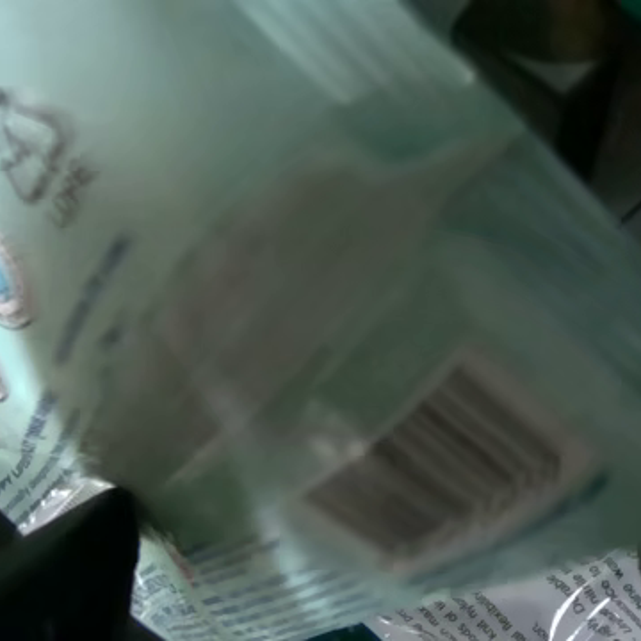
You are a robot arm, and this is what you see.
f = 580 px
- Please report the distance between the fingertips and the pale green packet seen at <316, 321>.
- 4.6 cm
